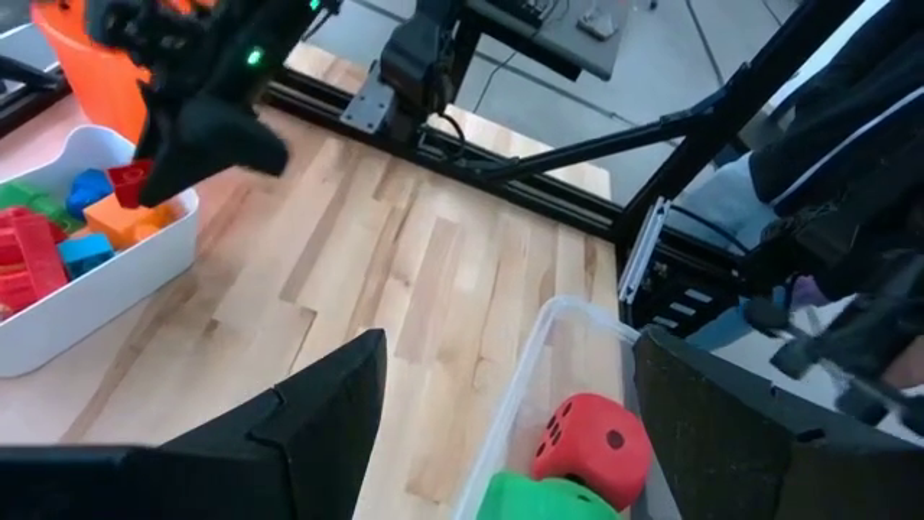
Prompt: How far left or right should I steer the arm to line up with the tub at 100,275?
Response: Left by 291 millimeters.

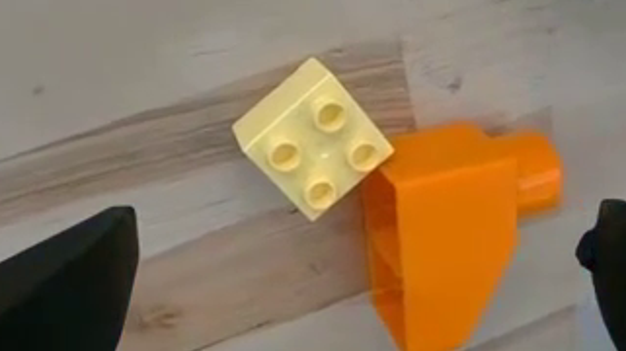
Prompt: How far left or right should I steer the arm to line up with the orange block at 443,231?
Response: Right by 29 millimeters.

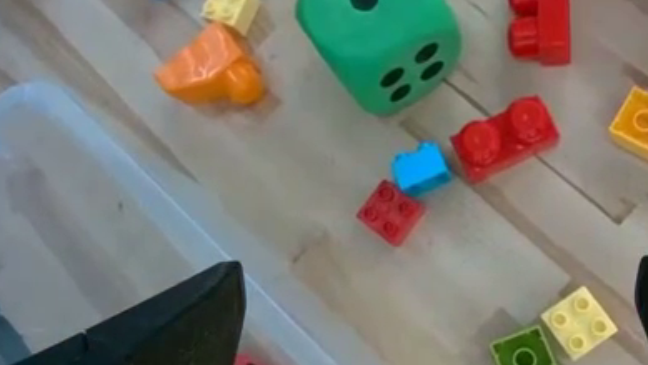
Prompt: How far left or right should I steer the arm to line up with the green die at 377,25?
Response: Left by 26 millimeters.

